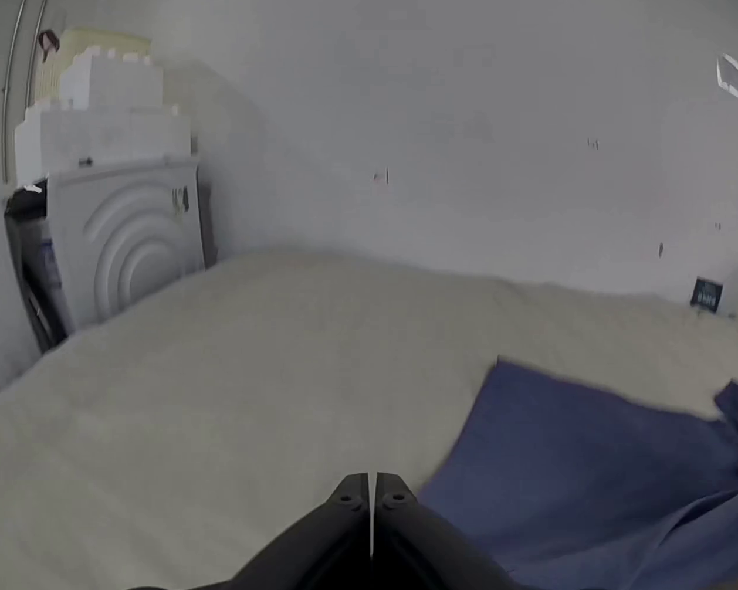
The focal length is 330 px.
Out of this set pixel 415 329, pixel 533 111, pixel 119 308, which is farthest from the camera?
pixel 533 111

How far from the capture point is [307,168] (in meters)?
1.032

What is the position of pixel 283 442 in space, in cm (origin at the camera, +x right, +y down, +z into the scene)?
(-8.9, 15.1, 31.3)

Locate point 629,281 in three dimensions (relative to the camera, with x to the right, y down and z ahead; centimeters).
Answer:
(89.8, -7.1, 93.1)

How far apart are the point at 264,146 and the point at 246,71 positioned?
0.295 metres

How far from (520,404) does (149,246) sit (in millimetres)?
949

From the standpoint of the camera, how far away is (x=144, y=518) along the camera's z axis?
203mm

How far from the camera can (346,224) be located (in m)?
1.072

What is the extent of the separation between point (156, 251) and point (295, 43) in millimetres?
786

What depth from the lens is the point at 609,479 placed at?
258 millimetres

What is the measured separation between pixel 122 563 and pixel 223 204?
3.813ft

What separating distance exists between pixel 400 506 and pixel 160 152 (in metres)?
1.125

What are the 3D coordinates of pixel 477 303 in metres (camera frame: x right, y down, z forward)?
(0.241, 0.016, 0.718)

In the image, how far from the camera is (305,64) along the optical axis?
2.980ft

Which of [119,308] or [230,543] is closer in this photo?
[230,543]

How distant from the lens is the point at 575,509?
0.231 m

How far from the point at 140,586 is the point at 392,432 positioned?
0.942 feet

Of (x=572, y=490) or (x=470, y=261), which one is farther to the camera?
(x=470, y=261)

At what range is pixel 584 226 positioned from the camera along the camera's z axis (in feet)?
3.000

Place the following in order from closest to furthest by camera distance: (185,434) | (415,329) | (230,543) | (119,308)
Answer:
(230,543) → (185,434) → (415,329) → (119,308)

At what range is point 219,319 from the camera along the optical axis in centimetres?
56.6

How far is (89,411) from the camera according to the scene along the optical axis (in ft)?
1.009

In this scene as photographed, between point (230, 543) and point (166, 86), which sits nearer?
point (230, 543)
